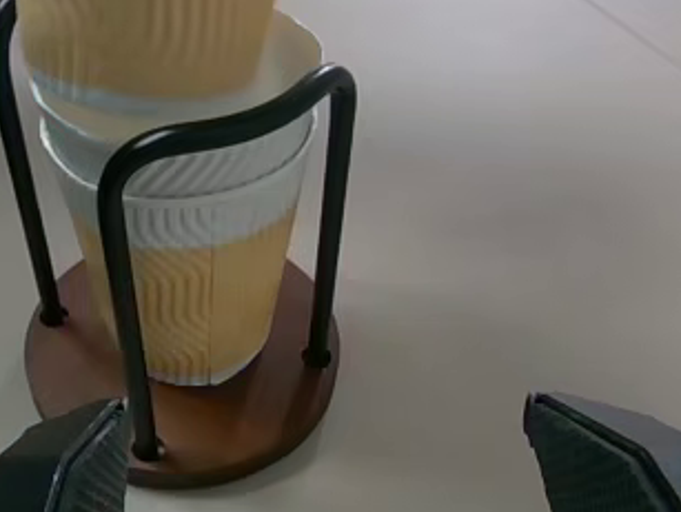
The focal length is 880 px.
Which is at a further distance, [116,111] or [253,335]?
[253,335]

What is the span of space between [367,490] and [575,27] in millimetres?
302

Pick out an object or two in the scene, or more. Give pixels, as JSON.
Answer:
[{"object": "wire cup holder", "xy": [187, 404]}]

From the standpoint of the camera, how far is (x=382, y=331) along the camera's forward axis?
307mm

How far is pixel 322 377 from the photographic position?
28.3 cm

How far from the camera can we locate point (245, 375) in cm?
27.9

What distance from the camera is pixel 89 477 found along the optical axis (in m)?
0.079

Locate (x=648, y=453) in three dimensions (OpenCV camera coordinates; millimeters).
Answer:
(28, 18, 82)

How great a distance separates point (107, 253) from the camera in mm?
201

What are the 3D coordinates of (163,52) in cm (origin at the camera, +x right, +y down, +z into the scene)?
(-3.7, -4.3, 18.3)

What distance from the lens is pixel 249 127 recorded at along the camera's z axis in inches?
7.49

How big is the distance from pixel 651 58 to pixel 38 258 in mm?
328

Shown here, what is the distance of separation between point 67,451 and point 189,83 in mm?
126

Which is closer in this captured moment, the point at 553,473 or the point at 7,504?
the point at 7,504

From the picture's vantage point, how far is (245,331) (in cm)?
26.1

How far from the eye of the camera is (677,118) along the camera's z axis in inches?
16.61

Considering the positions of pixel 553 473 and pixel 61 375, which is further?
pixel 61 375

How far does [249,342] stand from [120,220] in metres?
0.083
